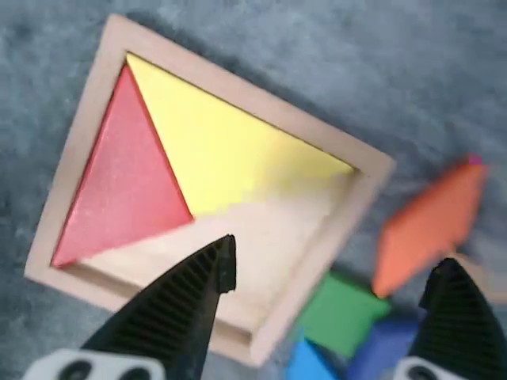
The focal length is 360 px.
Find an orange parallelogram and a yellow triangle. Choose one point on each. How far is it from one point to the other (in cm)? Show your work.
Orange parallelogram: at (428, 222), depth ≈ 15.4 cm
Yellow triangle: at (230, 158), depth ≈ 14.6 cm
Gap in the image plane ≈ 8.8 cm
Depth gap = 15.4 - 14.6 = 0.8 cm
Total distance = √(gap in the image plane² + depth gap²) = √(8.8² + 0.8²) = 8.8 cm
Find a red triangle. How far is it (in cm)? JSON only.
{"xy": [120, 191], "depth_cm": 15.2}
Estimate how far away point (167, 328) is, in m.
0.087
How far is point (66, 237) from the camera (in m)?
0.160
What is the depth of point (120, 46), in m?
0.134
